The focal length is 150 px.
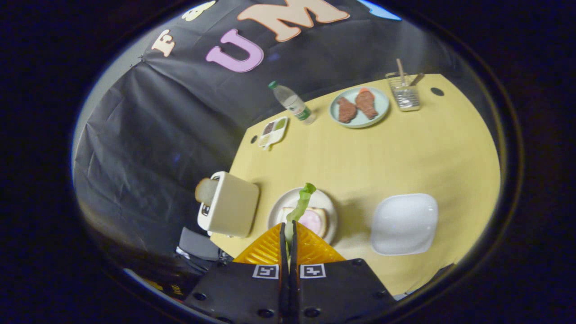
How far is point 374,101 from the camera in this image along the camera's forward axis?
392 millimetres

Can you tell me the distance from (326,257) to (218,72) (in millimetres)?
909

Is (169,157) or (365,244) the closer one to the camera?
(365,244)

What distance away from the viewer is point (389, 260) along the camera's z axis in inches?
7.47

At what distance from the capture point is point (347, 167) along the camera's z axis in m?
0.367

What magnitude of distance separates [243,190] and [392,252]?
18.18 inches

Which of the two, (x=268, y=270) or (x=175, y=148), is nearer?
(x=268, y=270)

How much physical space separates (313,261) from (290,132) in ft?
1.879

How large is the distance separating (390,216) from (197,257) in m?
1.055

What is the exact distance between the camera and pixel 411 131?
0.934 feet

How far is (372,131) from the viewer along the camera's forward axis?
366 millimetres

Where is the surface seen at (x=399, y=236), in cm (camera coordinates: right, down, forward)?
(21.5, 15.7, 20.2)

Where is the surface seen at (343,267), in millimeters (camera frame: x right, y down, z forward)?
(30, 65, 61)

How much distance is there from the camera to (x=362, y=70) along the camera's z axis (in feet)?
1.482

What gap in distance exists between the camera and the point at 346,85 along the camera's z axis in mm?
562

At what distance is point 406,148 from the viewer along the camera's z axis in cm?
28.2

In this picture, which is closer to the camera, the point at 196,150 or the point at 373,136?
the point at 373,136
